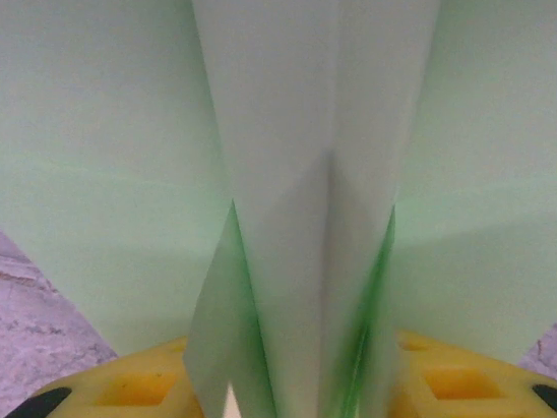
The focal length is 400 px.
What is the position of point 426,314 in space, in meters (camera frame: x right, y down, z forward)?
(0.036, 0.026, 0.096)

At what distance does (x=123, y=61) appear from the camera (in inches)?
3.37

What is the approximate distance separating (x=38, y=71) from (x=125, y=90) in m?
0.019

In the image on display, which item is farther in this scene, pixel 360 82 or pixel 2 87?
pixel 2 87

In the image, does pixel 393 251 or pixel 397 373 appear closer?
pixel 397 373

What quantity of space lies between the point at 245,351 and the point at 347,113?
55 millimetres

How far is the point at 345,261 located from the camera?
3.12 inches

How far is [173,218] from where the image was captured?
0.094 metres

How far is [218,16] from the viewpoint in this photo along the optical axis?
2.78 inches

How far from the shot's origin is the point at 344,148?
71 millimetres

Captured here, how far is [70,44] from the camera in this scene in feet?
0.279

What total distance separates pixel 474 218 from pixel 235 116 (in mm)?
60

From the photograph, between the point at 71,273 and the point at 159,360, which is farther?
the point at 71,273

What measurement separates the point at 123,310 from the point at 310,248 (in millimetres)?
53

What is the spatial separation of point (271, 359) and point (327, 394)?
0.57 inches

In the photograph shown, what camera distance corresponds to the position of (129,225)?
0.095 m

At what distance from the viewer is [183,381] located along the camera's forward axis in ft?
0.220

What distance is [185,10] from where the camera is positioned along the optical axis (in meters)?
0.081

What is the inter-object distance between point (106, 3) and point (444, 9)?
0.231 ft

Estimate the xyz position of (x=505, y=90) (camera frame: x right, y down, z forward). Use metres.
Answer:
(0.050, -0.026, 0.085)

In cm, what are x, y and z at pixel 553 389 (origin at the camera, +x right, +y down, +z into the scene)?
(4.4, 2.9, 6.2)
